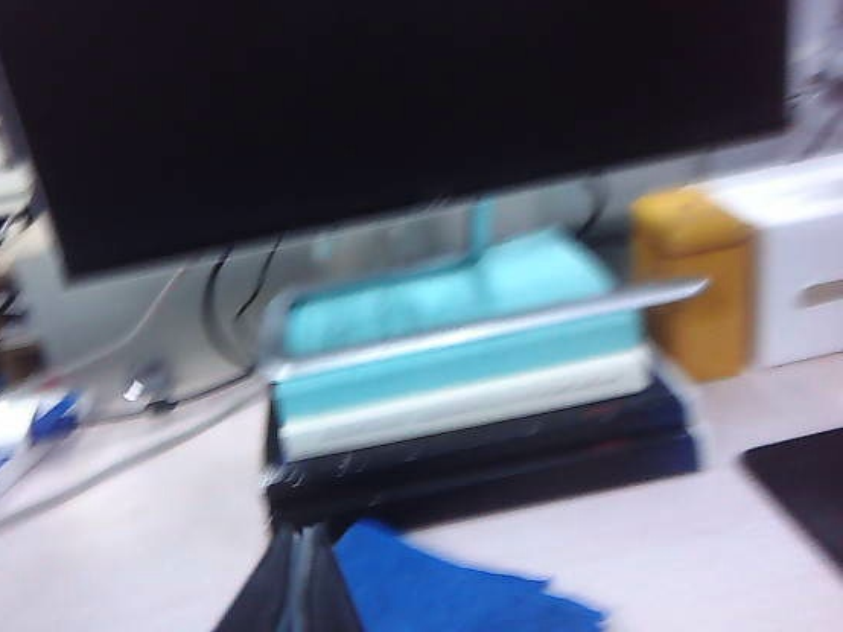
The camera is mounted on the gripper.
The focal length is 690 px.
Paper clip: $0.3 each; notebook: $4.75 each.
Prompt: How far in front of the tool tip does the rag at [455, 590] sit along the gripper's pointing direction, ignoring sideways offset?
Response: 181 millimetres

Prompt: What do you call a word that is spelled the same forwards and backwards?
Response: A word spelled the same in both directions is called a palindrome.

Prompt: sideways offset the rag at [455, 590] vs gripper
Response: right by 57 millimetres

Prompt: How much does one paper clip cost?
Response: $0.3

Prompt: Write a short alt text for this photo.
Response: Blurry desk with a monitor and a stack beneath it

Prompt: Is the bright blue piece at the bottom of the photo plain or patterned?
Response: plain blue

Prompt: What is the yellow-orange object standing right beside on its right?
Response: a white box

